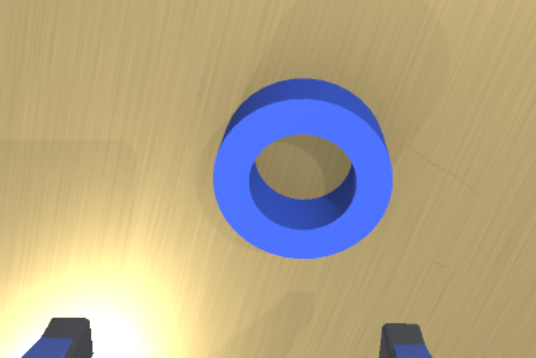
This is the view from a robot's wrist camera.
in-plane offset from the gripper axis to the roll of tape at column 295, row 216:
right 1.5 centimeters, then up 1.1 centimeters
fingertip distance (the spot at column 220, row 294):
6.6 centimeters
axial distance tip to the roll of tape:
4.4 centimeters
